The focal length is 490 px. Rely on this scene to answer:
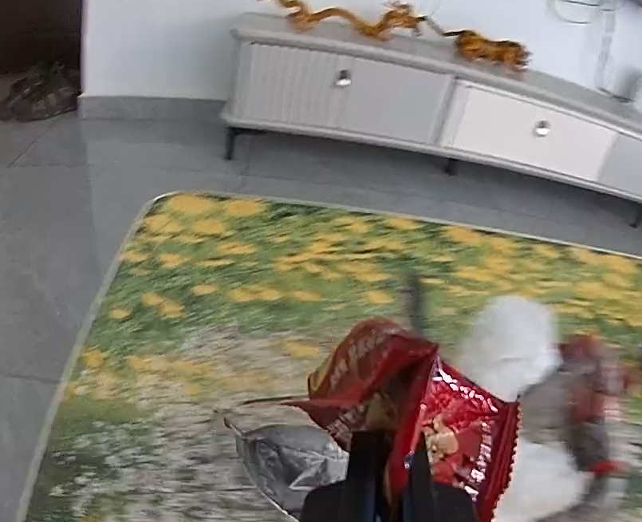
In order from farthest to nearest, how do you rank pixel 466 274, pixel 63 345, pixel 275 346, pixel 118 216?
pixel 118 216 > pixel 63 345 > pixel 466 274 > pixel 275 346

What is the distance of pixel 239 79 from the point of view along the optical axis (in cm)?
129.4

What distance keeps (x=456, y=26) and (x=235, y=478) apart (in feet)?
5.275

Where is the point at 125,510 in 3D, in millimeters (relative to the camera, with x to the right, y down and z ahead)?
(-91, 106, 185)

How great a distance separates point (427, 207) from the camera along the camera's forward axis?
1399mm

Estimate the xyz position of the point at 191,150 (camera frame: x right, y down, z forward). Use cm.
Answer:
(-41.1, -35.1, 148.5)

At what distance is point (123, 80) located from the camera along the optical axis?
156.6 cm

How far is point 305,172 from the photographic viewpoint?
4.757 feet

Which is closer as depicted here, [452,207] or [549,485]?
[549,485]

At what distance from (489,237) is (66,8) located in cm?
227.3

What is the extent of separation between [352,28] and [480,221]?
0.715 meters

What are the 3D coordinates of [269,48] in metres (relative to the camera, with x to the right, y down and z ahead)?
(-0.153, -0.577, 1.240)

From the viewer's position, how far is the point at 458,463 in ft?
0.389

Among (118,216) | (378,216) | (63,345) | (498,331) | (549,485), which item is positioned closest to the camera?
(549,485)

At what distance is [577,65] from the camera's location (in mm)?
1527

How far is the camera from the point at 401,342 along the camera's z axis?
0.369 ft

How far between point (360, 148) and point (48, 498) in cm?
157.5

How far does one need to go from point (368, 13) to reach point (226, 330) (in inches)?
56.65

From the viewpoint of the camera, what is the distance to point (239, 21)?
4.314 ft

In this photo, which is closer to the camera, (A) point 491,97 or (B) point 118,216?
(B) point 118,216

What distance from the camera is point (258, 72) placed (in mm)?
1282

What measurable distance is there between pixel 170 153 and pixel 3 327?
2.581 feet

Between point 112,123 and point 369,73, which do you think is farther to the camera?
point 112,123
